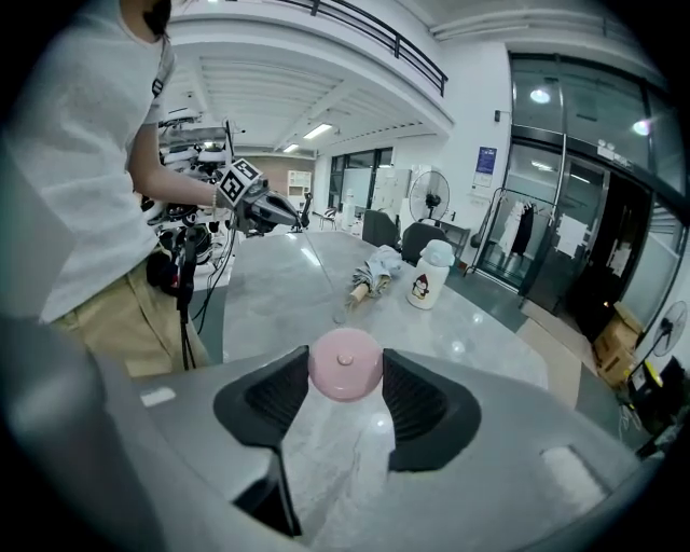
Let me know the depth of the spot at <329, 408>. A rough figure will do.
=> About 195 mm from the camera.
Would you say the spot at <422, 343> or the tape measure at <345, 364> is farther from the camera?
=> The spot at <422, 343> is farther.
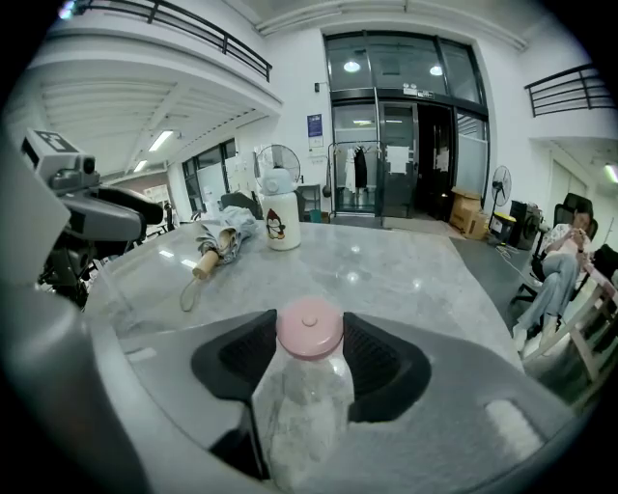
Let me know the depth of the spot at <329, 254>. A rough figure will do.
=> About 313 mm from the camera.
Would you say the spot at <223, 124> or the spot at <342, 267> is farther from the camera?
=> The spot at <223, 124> is farther.
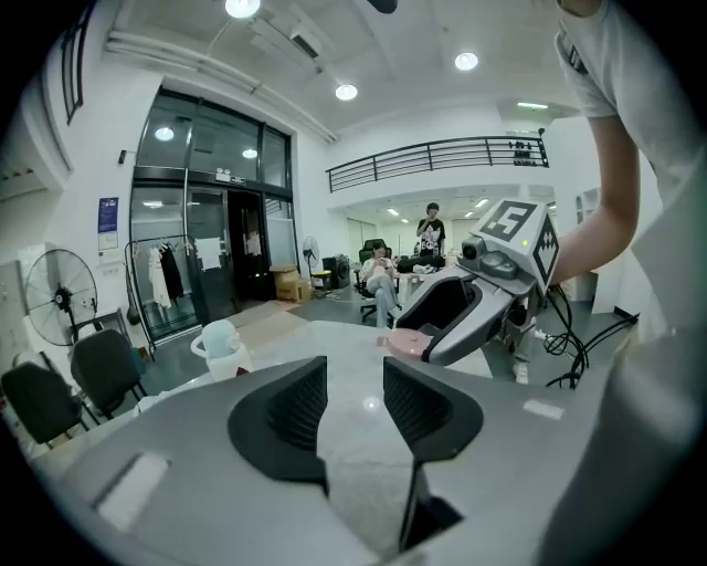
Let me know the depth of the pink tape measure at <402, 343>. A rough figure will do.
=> About 155 mm from the camera.
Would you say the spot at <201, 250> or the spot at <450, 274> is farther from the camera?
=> The spot at <201, 250> is farther.
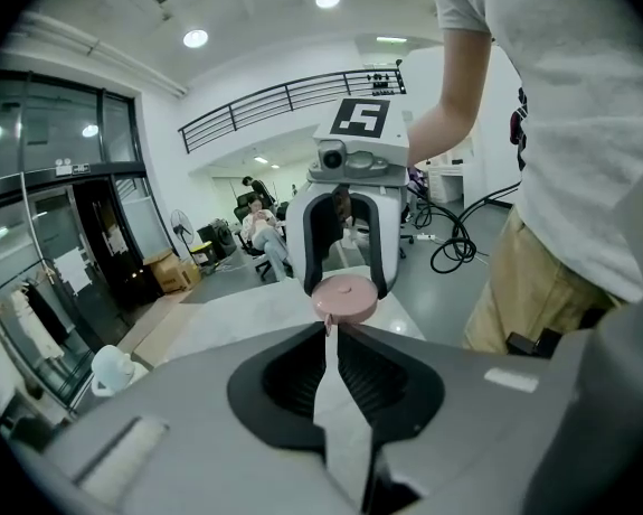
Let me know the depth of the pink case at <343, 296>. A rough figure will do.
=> About 121 mm from the camera.
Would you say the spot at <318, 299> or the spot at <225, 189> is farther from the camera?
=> The spot at <225, 189> is farther.
